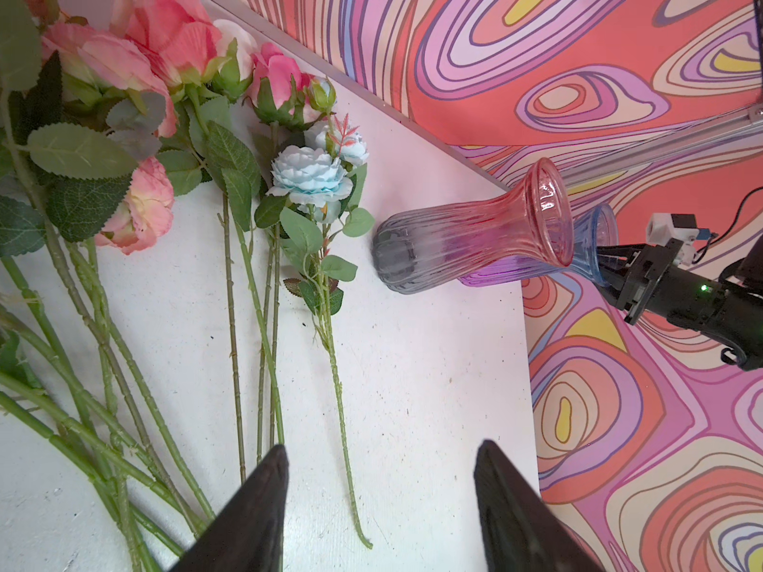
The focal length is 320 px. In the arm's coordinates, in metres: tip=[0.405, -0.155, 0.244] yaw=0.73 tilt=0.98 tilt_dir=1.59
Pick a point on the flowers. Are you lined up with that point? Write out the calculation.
Flowers: pixel (306, 173)
Spot straight below the gripper: (171, 397)
Offset right in the image ≈ 0.059 m
Offset up in the image ≈ 0.170 m
Image right, in the arm's axes = (cos(yaw), sin(yaw)) = (cos(0.73), sin(0.73)) = (0.745, 0.667)
Image up, in the arm's axes = (-sin(yaw), cos(yaw)) = (-0.667, 0.745)
Move = offset right × image right + offset up × image up = 0.059 × (0.745, 0.667) + 0.170 × (-0.667, 0.745) = (-0.069, 0.166) m
New position = tip + move = (0.405, -0.155) + (-0.069, 0.166) = (0.336, 0.011) m
Length of the move = √((-0.069)² + 0.166²) = 0.180 m
Lined up (within 0.02 m)? 0.180 ≥ 0.02, so no
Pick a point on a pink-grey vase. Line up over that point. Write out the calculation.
Pink-grey vase: pixel (464, 242)
Spot straight below the gripper: (171, 397)
Offset right in the image ≈ 0.224 m
Offset up in the image ≈ 0.141 m
Image right, in the arm's axes = (cos(yaw), sin(yaw)) = (cos(0.73), sin(0.73)) = (0.745, 0.667)
Image up, in the arm's axes = (-sin(yaw), cos(yaw)) = (-0.667, 0.745)
Move = offset right × image right + offset up × image up = 0.224 × (0.745, 0.667) + 0.141 × (-0.667, 0.745) = (0.073, 0.254) m
New position = tip + move = (0.405, -0.155) + (0.073, 0.254) = (0.478, 0.099) m
Length of the move = √(0.073² + 0.254²) = 0.264 m
Lined up before the move (within 0.02 m)? 0.264 ≥ 0.02, so no
